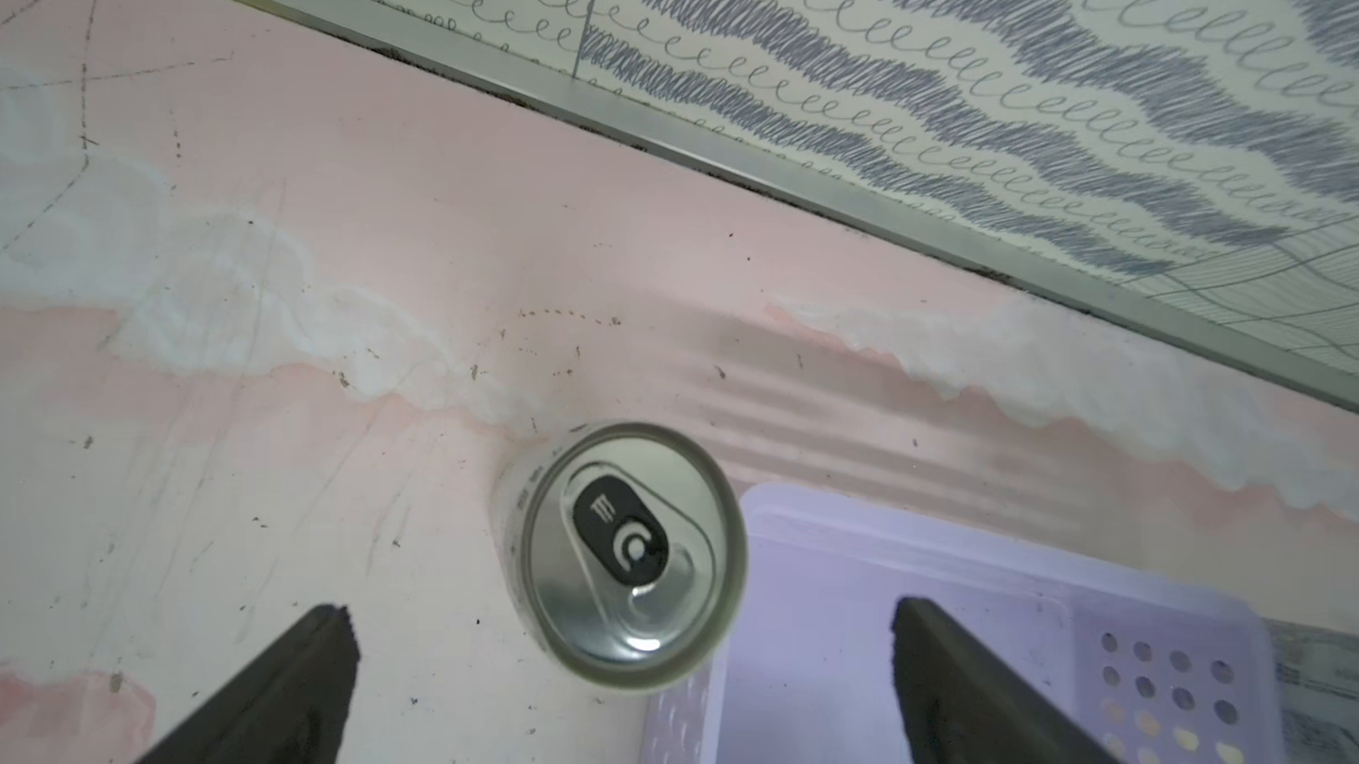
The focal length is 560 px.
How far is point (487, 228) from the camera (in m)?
0.289
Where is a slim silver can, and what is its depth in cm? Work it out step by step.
Position in the image: (617, 522)
Edges: (517, 606), (736, 501)
Apparent size = sqrt((736 - 517)^2 + (606 - 501)^2) = 243 px
Real size ≈ 5.5 cm
Distance from the camera = focal length * real size / apparent size = 560 * 5.5 / 243 = 12.7 cm
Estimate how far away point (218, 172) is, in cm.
26.3
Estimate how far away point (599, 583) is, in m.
0.126
